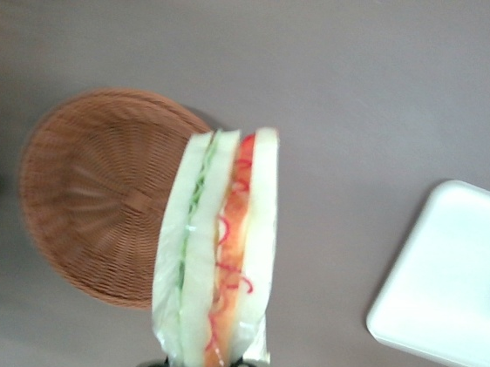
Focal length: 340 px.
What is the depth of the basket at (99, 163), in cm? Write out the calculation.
Physical size ~ 27.0 cm
Edge pixels: (69, 281), (134, 89)
Size in pixels = sqrt((134 - 69)**2 + (281 - 89)**2) = 203 px
Depth = focal length * physical size / size in pixels = 340 * 27.0 / 203 = 45.2 cm
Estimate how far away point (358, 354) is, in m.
0.54
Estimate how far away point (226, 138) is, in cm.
15.8
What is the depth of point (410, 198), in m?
0.47
